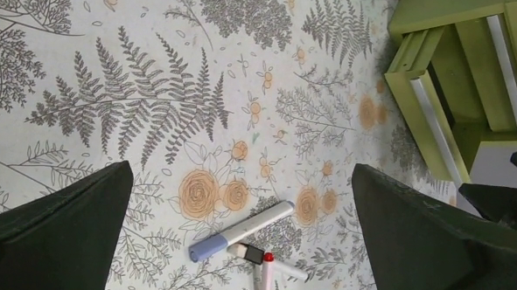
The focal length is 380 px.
required lateral move for the marker at (206, 247) = left
the marker at (206, 247) ahead of fingertips along the gripper's axis = 3.5 cm
